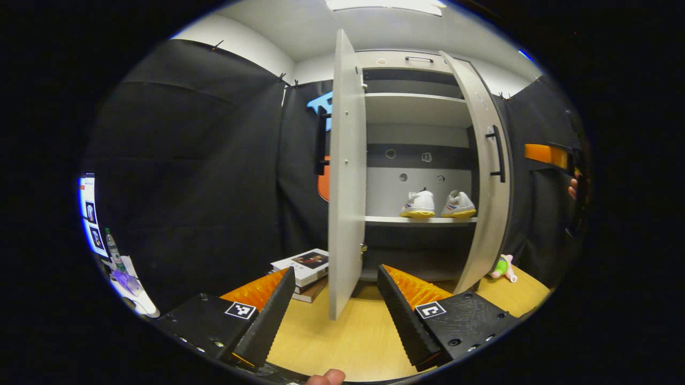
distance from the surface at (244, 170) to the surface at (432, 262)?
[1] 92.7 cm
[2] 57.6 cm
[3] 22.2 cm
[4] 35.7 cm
[1] 92.7 cm

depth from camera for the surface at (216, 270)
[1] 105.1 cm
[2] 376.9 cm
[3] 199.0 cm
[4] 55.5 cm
[4] 55.5 cm

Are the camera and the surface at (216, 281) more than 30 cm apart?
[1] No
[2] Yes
[2] Yes

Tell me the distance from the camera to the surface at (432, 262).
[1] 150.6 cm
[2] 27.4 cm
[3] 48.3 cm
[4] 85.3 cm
[3] 48.3 cm

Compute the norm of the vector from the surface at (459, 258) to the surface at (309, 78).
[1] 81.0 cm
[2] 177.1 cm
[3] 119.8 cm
[2] 177.1 cm

